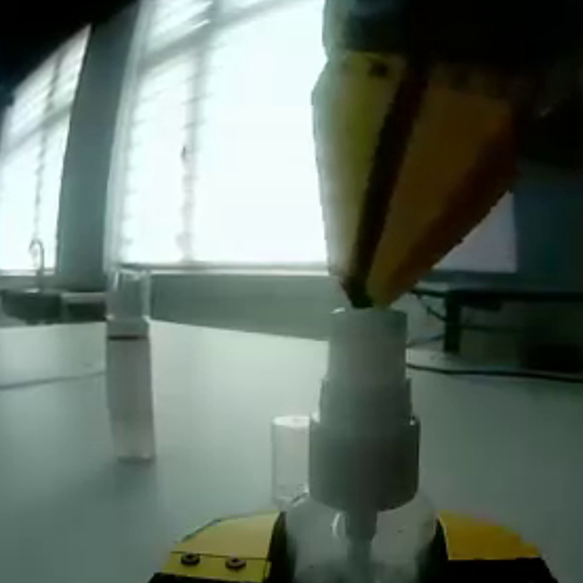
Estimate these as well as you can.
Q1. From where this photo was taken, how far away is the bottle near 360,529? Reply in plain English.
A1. The bottle near 360,529 appears at a camera distance of 82 millimeters.

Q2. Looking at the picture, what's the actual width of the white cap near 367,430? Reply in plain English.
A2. The white cap near 367,430 is approximately 20 millimeters in width.

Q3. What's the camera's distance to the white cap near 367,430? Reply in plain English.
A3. The distance between the lens and the white cap near 367,430 is 81 millimeters.

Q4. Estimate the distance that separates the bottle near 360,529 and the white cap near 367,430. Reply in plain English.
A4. Between the bottle near 360,529 and the white cap near 367,430, the distance is 21 millimeters.

